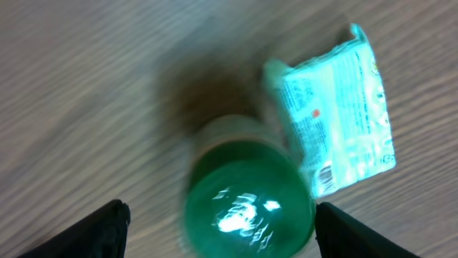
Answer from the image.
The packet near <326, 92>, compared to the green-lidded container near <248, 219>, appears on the right side in the image.
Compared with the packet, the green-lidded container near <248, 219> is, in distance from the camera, closer.
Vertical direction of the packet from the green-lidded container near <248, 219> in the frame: up
